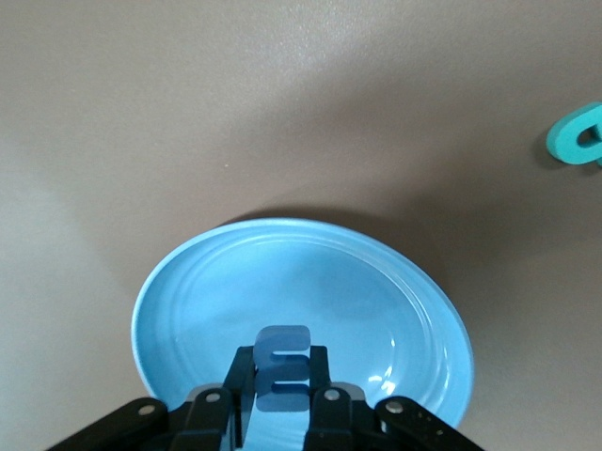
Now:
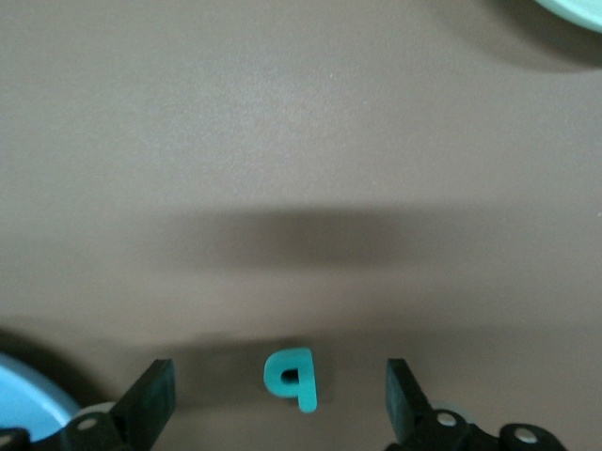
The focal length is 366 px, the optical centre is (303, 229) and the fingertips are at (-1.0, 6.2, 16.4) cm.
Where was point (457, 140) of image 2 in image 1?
out of view
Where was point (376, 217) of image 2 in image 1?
out of view
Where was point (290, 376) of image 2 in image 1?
[584, 138]
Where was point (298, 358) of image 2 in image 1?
[594, 112]
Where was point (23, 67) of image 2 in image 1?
out of view
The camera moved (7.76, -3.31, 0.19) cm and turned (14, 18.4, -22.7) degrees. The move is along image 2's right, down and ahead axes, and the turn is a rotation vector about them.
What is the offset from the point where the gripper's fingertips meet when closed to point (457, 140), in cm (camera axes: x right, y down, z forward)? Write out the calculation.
Match in image 1: out of view, so can't triangulate
Estimated depth ≈ 17.5 cm
Right of the camera = (x - centre x) × depth / focal length = (457 - 303) × 17.5 / 366 = 7.4 cm
Down from the camera = (y - centre y) × depth / focal length = (140 - 229) × 17.5 / 366 = -4.3 cm
From the fingertips = (right, down, depth) - fingertips = (7.4, -4.3, 17.5) - (-1.0, 6.2, 16.4) = (8.4, -10.5, 1.1) cm
Between the fingers? no
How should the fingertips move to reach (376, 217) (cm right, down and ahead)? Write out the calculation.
Match in image 1: out of view, so can't triangulate
Estimated depth ≈ 17.9 cm
Right of the camera = (x - centre x) × depth / focal length = (376 - 303) × 17.9 / 366 = 3.6 cm
Down from the camera = (y - centre y) × depth / focal length = (217 - 229) × 17.9 / 366 = -0.6 cm
From the fingertips = (right, down, depth) - fingertips = (3.6, -0.6, 17.9) - (-1.0, 6.2, 16.4) = (4.6, -6.8, 1.5) cm
Between the fingers? no
